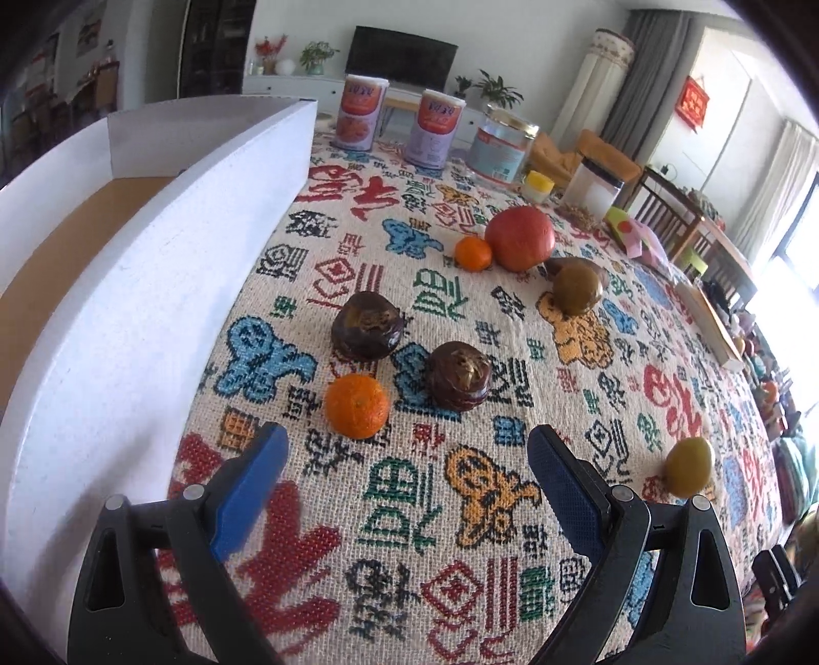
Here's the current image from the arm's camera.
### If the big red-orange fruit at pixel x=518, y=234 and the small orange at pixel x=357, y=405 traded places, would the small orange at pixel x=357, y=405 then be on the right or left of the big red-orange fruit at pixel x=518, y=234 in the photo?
right

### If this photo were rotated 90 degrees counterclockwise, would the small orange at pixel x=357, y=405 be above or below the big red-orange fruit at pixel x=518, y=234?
below

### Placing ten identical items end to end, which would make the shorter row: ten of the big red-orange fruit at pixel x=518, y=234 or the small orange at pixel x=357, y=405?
the small orange

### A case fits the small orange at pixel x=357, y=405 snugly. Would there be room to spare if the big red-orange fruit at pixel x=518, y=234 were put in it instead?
no

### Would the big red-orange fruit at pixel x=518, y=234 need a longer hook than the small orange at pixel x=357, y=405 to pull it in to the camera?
yes

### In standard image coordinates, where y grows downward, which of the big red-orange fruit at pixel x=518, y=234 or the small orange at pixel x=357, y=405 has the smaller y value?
the big red-orange fruit

